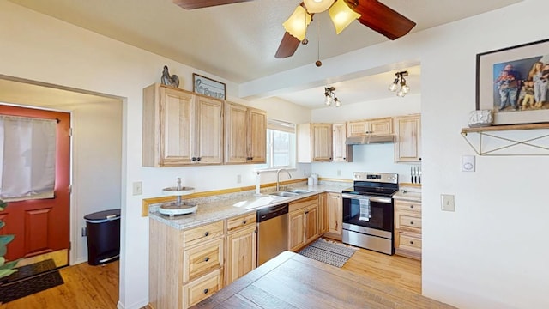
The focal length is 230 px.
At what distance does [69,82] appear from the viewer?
5.89 ft

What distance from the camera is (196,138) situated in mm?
2340

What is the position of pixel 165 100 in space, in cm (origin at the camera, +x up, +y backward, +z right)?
(49, -210, -99)

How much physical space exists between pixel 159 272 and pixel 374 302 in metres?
1.87

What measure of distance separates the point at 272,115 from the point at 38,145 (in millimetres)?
3112

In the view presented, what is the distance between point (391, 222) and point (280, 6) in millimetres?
3150

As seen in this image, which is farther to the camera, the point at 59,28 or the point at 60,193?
the point at 60,193

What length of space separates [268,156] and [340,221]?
1.64m

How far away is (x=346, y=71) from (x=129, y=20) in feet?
6.10

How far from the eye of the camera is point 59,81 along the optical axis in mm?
1744

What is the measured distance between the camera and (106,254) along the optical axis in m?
3.05

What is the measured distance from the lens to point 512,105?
148 centimetres

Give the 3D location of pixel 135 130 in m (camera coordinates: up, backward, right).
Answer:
(0.22, -2.17, -1.31)

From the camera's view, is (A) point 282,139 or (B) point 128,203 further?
(A) point 282,139

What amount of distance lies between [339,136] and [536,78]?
2.84m

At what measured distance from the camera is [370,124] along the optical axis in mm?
3881

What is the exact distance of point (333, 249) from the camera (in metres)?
3.55

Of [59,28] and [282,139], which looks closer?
[59,28]

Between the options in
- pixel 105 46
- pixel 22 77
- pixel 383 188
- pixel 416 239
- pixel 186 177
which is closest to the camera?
pixel 22 77

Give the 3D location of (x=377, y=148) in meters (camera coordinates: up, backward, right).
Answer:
(0.10, -4.10, 1.83)

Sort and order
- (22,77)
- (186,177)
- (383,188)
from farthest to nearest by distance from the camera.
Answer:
(383,188) → (186,177) → (22,77)

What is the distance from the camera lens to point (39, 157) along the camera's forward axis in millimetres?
2844

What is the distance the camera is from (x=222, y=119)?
261 cm
